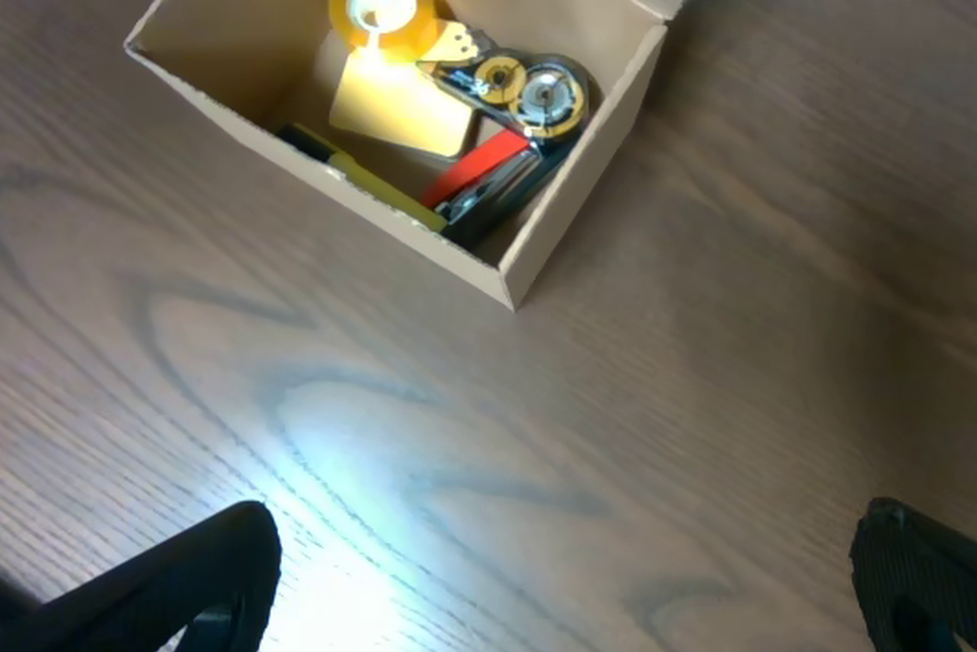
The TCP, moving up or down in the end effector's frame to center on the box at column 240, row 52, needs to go 0.074 meters up.
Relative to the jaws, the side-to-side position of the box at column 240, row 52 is 0.162 meters to the left.
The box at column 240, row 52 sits 0.297 meters from the camera.
